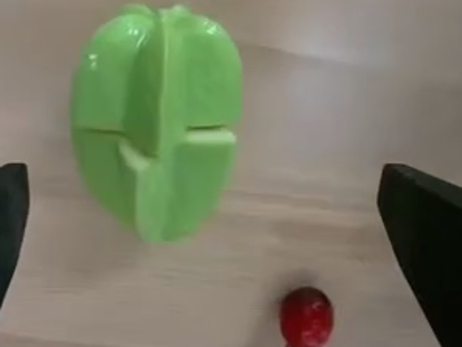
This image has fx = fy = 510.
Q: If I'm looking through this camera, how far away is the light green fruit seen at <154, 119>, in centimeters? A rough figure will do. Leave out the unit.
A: 14
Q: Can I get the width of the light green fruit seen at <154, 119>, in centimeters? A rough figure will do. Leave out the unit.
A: 5
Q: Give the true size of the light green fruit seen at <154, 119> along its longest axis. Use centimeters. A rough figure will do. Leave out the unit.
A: 7
